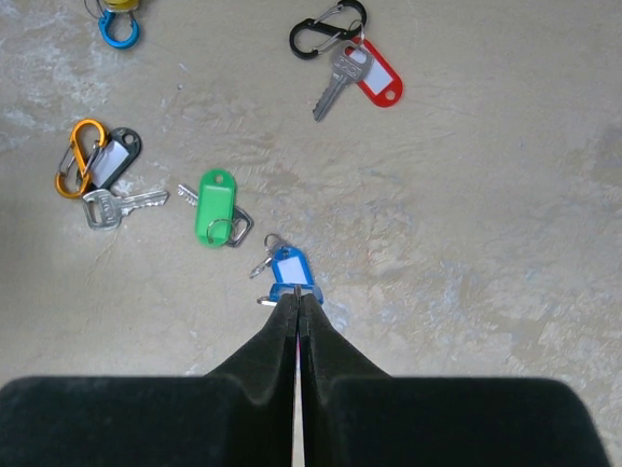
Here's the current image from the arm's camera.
**Question:** Asked to hand over the right-hand one of the two as seen in the picture, which would you give, the red-tagged key at 384,87 or the orange clip at 74,149?
**Answer:** The red-tagged key

**Question:** Someone meant to say 'the right one' of the orange clip at 74,149 and the red-tagged key at 384,87, as the camera sees them, but said 'the left one' by mistake. Which did they intend, the orange clip at 74,149 or the red-tagged key at 384,87?
**Answer:** The red-tagged key

**Question:** If the image is cropped to the columns between its left edge and the green-tagged key at 219,187's center, is the black clip at 314,25's center inside the crop?
**Answer:** No

**Question:** Once the picture is rotated 180 degrees, which would have the larger top-origin y pixel value, the black clip at 314,25 or the green-tagged key at 219,187?
**Answer:** The black clip

